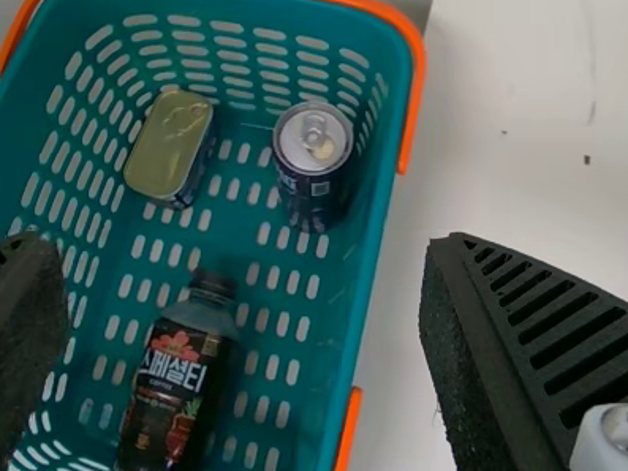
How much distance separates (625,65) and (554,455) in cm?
44.1

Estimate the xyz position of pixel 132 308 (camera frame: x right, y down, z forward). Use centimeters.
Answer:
(-16.2, 6.5, 54.8)

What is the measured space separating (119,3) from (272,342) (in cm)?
30.2

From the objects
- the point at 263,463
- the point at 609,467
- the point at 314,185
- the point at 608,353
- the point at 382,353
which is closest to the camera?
the point at 609,467

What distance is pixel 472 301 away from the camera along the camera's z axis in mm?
102

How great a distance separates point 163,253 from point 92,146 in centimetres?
12.1

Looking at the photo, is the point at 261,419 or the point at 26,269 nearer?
the point at 26,269

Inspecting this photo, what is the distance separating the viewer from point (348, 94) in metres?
0.49

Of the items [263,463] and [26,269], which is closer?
[26,269]

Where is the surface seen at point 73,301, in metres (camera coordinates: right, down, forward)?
(-0.199, 0.054, 0.505)

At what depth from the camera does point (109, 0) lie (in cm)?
44.0

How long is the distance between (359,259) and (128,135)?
0.943ft

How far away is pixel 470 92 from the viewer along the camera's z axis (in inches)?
17.30

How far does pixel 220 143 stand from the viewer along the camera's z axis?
23.01 inches

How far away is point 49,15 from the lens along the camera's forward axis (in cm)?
40.8

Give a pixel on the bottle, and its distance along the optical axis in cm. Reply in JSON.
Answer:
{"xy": [176, 388], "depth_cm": 46.1}

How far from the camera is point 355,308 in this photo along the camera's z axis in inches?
13.12

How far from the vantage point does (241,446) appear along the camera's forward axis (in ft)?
1.70
